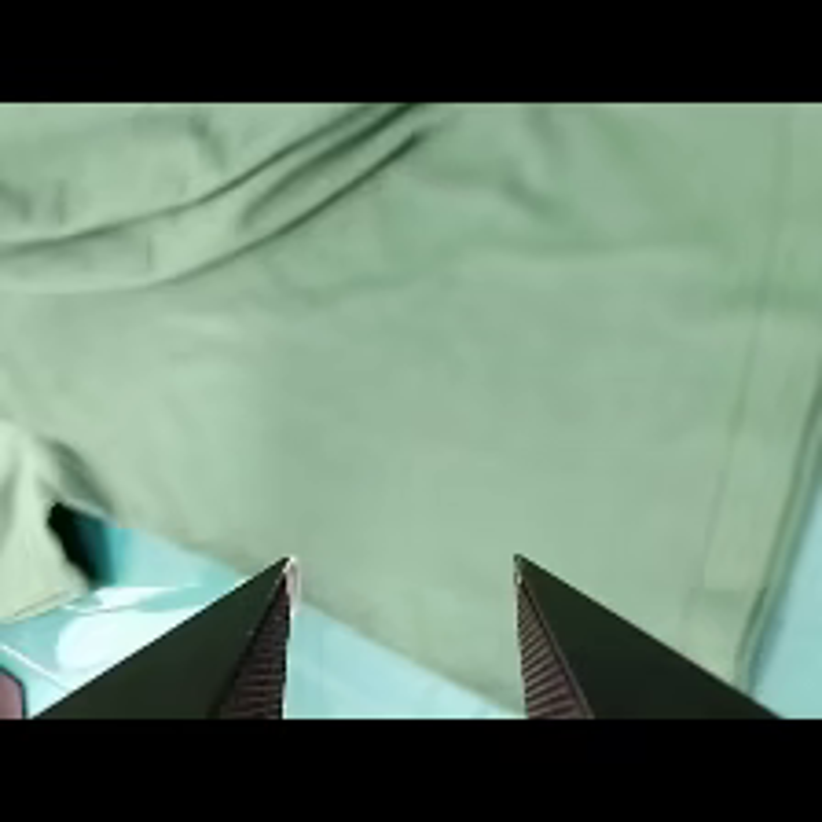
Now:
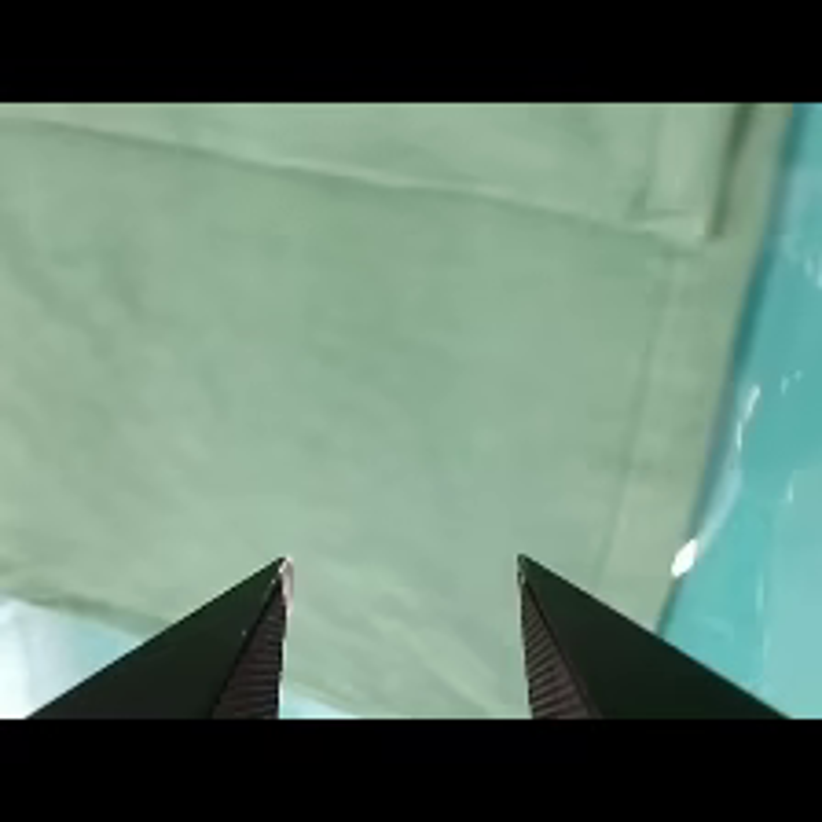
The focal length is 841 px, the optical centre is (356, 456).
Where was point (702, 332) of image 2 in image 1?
out of view
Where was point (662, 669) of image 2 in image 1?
on the gripper
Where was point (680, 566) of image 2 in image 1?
out of view
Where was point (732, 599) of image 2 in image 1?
out of view
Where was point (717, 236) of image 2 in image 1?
out of view
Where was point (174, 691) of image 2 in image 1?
on the gripper
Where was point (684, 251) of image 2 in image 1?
out of view
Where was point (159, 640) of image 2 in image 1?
on the gripper
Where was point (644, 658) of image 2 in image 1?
on the gripper
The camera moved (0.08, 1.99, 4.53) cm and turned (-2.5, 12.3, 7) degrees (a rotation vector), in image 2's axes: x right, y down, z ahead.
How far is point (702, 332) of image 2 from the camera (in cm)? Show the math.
In image 1: out of view, so can't triangulate
Depth ≈ 27.2 cm
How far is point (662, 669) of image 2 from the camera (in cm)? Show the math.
In image 1: it moves with the camera, so can't triangulate
Depth ≈ 11.9 cm
